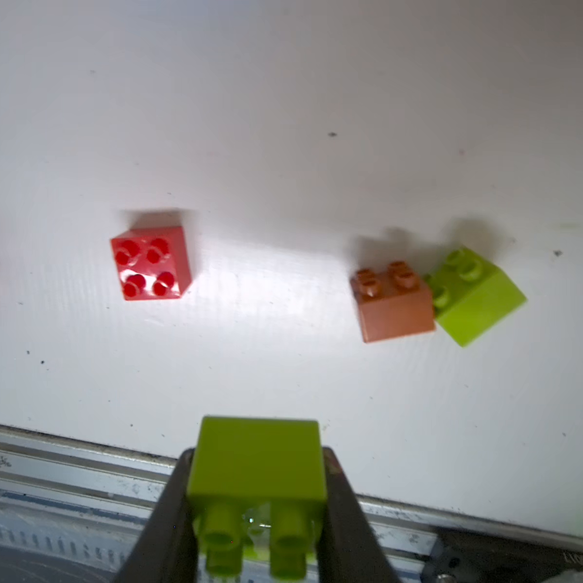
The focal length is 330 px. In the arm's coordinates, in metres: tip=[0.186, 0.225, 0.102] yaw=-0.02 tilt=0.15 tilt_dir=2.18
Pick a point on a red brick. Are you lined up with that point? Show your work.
Red brick: pixel (150, 263)
Going straight down, the gripper lands at: (256, 473)
Error right in the image ≈ -0.060 m
Error up in the image ≈ 0.036 m
Image right, in the arm's axes = (cos(yaw), sin(yaw)) = (cos(-0.02), sin(-0.02)) = (1.000, -0.020)
Image up, in the arm's axes = (-sin(yaw), cos(yaw)) = (0.020, 1.000)
Move = error right × image right + error up × image up = -0.060 × (1.000, -0.020) + 0.036 × (0.020, 1.000) = (-0.059, 0.037) m
New position = tip + move = (0.186, 0.225) + (-0.059, 0.037) = (0.127, 0.262) m
Length of the move = √((-0.059)² + 0.037²) = 0.070 m
Lined up (within 0.02 m)? 0.070 ≥ 0.02, so no
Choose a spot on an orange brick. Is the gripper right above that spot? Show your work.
Orange brick: pixel (393, 302)
Going straight down, the gripper lands at: (256, 473)
Error right in the image ≈ 0.054 m
Error up in the image ≈ 0.026 m
Image right, in the arm's axes = (cos(yaw), sin(yaw)) = (cos(-0.02), sin(-0.02)) = (1.000, -0.020)
Image up, in the arm's axes = (-sin(yaw), cos(yaw)) = (0.020, 1.000)
Move = error right × image right + error up × image up = 0.054 × (1.000, -0.020) + 0.026 × (0.020, 1.000) = (0.055, 0.025) m
New position = tip + move = (0.186, 0.225) + (0.055, 0.025) = (0.241, 0.250) m
Length of the move = √(0.055² + 0.025²) = 0.060 m
Lined up (within 0.02 m)? 0.060 ≥ 0.02, so no
